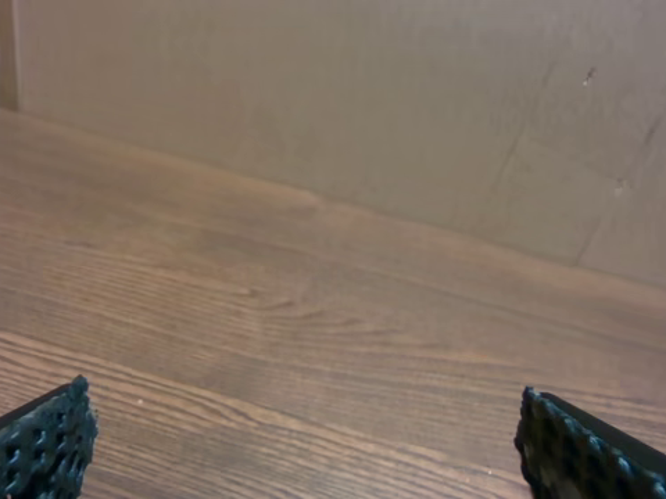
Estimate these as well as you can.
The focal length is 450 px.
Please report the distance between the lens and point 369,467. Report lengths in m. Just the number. 0.283
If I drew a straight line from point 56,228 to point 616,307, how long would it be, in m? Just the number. 0.627
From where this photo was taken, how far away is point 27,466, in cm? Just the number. 7.2
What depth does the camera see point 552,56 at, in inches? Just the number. 20.8
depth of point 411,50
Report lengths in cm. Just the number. 54.1
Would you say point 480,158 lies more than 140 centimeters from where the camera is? Nope
